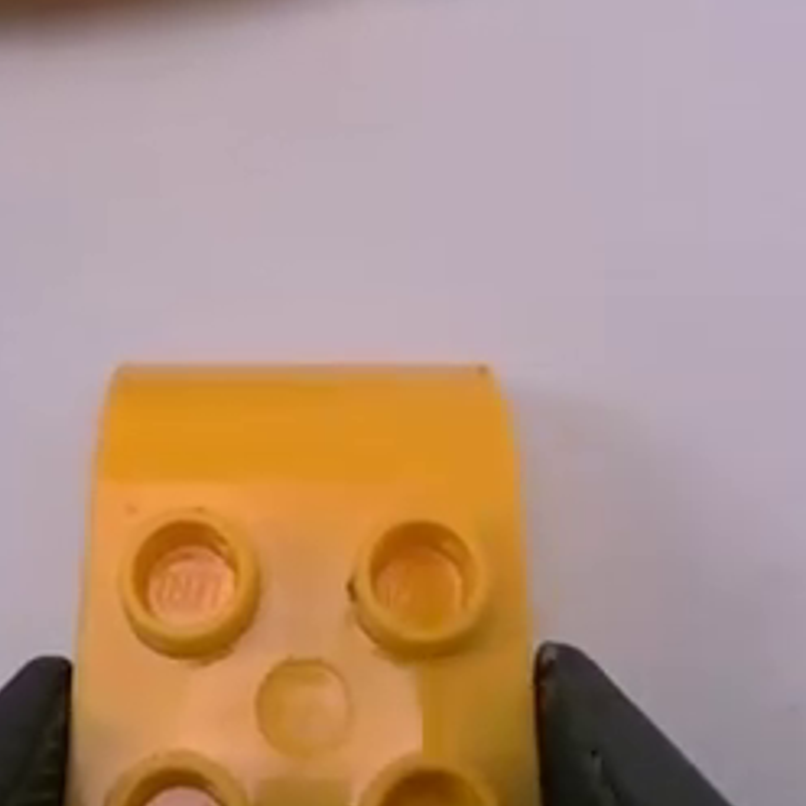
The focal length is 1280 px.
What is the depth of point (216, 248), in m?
0.126
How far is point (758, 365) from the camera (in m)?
0.118
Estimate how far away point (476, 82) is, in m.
0.134
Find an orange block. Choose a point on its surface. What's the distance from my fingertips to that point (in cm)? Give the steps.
Where the fingertips would meet: at (305, 726), depth ≈ 9.5 cm
Orange block: at (300, 443), depth ≈ 9.2 cm
Forward = object depth − fingertip depth = 9.2 − 9.5 = -0.3 cm
Right of the fingertips ≈ 0.0 cm
Down from the fingertips ≈ -2.1 cm
Straight-line distance = √(forward² + right² + down²) = √((-0.3)² + 0.0² + (-2.1)²) = 2.1 cm
